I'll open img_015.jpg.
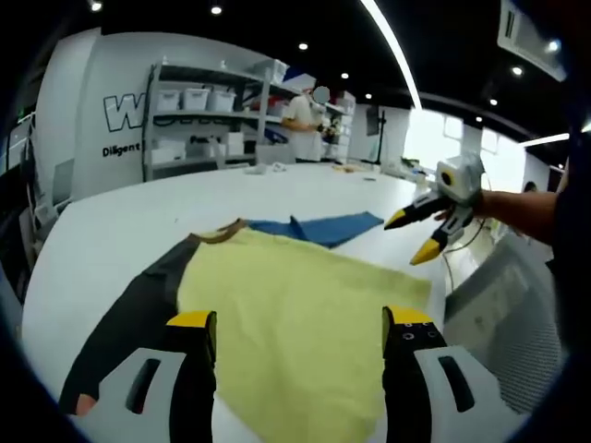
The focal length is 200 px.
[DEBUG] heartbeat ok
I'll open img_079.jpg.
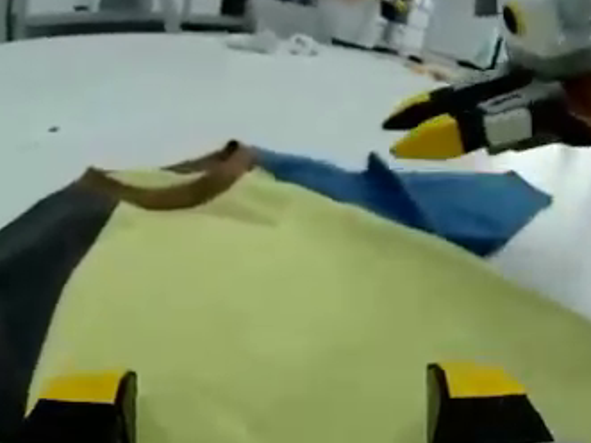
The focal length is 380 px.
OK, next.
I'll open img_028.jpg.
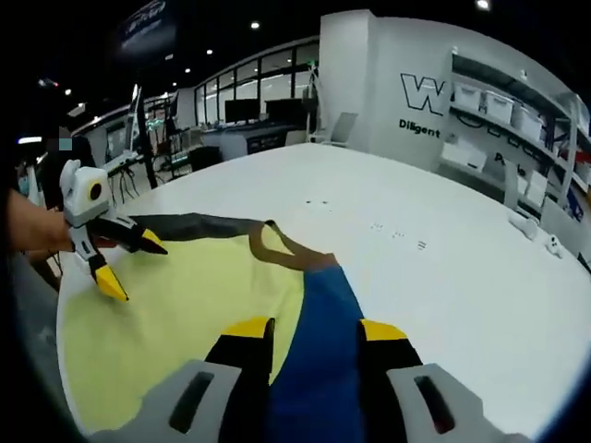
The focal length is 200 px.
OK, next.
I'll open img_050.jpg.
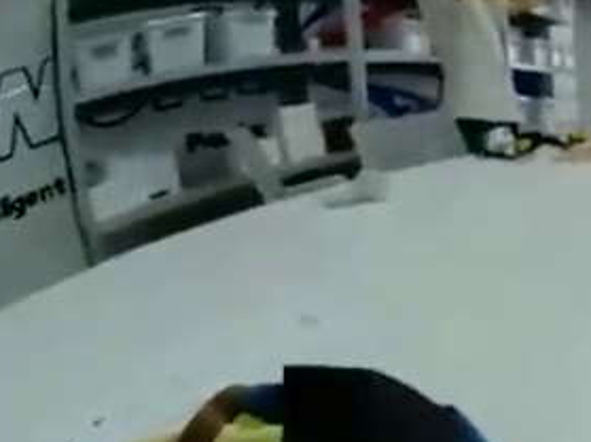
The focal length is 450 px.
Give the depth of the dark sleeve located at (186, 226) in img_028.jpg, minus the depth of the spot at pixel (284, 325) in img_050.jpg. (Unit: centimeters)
-9.4
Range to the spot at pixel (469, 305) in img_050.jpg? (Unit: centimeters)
35.8
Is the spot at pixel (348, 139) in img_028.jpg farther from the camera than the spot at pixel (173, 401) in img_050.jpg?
Yes.
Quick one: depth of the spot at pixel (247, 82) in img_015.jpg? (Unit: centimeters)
221.8
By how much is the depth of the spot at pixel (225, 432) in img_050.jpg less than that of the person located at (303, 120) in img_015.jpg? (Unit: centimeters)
142.3
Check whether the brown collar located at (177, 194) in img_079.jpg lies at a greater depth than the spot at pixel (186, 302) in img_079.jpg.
Yes.
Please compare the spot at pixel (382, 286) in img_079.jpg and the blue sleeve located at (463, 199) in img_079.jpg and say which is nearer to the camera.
spot at pixel (382, 286) in img_079.jpg
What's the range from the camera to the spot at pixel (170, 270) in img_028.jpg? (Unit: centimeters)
22.0
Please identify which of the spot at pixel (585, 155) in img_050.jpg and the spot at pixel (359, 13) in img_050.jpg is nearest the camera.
spot at pixel (585, 155) in img_050.jpg
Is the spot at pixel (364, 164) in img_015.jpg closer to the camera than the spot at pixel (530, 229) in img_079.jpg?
No.
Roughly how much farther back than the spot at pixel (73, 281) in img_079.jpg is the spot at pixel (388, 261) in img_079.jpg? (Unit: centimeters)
7.8
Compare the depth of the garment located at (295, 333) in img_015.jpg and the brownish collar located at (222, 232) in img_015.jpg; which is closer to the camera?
garment
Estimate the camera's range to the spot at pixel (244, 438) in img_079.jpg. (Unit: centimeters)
12.3
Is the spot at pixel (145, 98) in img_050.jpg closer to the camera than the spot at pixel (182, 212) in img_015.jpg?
No.
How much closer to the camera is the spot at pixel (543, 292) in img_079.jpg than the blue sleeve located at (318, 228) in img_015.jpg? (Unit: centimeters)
23.6
